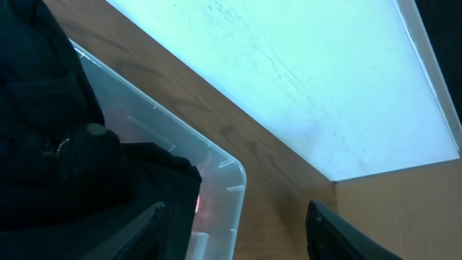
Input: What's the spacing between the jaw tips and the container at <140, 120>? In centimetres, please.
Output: 21.0
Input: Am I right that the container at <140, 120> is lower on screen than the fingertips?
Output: no
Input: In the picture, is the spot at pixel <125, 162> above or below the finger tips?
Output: above
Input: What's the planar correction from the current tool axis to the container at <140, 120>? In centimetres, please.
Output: 10.6 left, then 3.6 down
